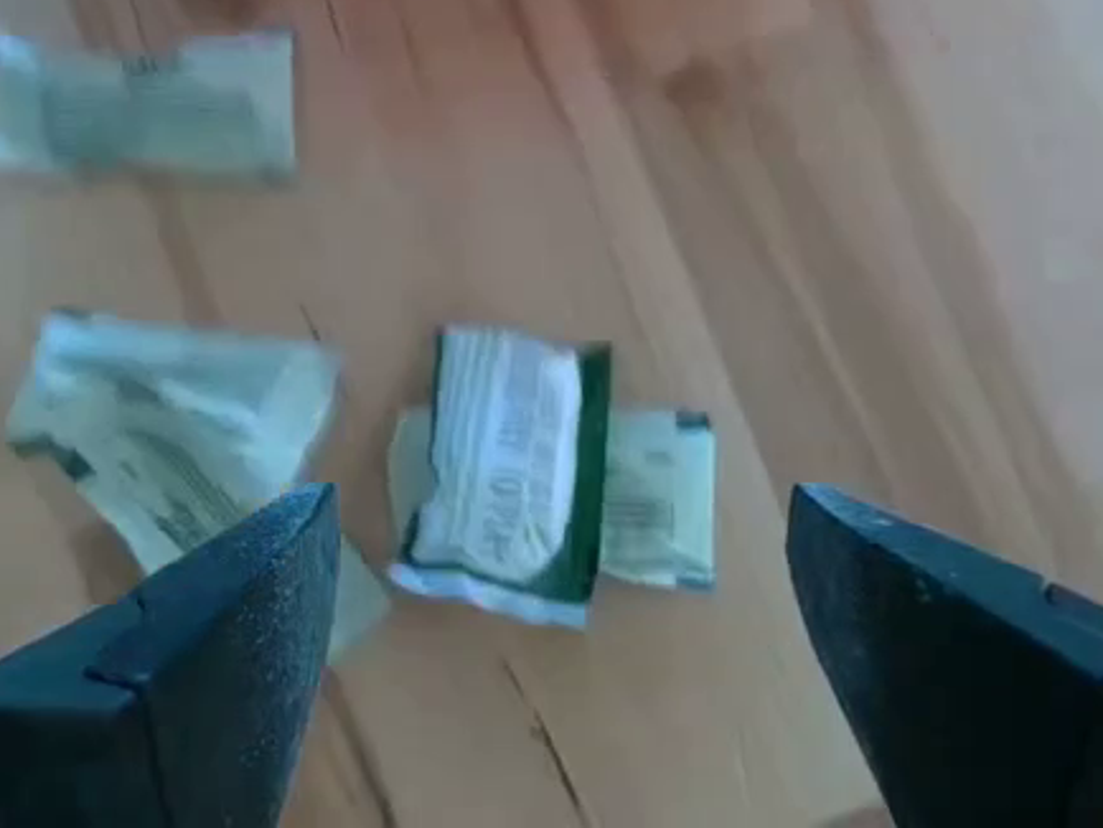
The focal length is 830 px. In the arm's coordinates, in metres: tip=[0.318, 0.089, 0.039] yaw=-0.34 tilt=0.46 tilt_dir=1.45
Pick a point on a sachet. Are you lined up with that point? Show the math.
Sachet: at (512, 466)
Where the gripper would land: (577, 499)
Error right in the image ≈ -0.011 m
Error up in the image ≈ 0.006 m
Image right, in the arm's axes = (cos(yaw), sin(yaw)) = (cos(-0.34), sin(-0.34)) = (0.943, -0.333)
Image up, in the arm's axes = (-sin(yaw), cos(yaw)) = (0.333, 0.943)
Move = error right * image right + error up * image up = -0.011 * (0.943, -0.333) + 0.006 * (0.333, 0.943) = (-0.008, 0.009) m
Goal = tip + move = (0.318, 0.089) + (-0.008, 0.009) = (0.310, 0.098) m
Length of the move = sqrt((-0.008)^2 + 0.009^2) = 0.012 m
Lined up (within 0.02 m)? 0.012 < 0.02, so yes
